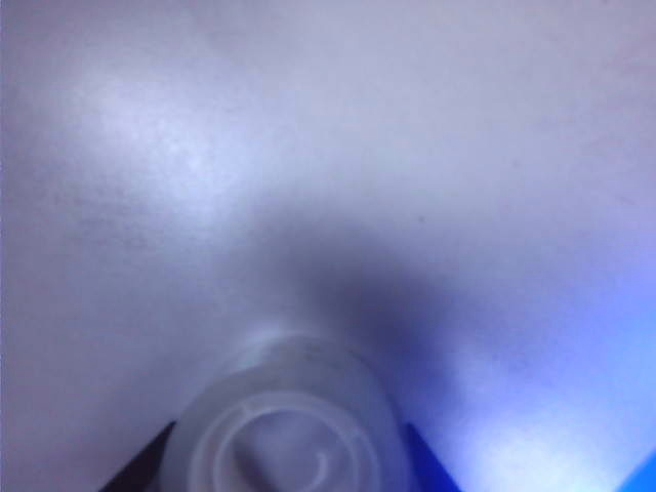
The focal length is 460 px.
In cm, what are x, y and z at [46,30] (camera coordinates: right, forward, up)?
(-5.4, 8.7, 4.1)

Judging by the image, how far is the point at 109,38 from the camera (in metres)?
0.087

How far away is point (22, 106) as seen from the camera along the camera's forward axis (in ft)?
0.290

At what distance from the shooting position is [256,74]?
89mm

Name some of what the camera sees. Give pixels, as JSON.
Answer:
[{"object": "transparent tape", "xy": [279, 420]}]

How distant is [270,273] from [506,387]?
5.5 cm

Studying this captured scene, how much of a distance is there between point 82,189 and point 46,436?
0.169ft

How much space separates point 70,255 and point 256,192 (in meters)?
0.039

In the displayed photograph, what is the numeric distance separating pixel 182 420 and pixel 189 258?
0.032 m

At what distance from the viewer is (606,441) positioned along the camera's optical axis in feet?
0.325

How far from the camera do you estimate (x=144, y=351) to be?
95 millimetres

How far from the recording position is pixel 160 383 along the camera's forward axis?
0.095 metres

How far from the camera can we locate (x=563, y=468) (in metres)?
0.099

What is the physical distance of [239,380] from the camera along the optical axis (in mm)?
90

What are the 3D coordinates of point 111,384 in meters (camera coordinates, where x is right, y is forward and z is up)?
(-0.046, 0.095, -0.028)
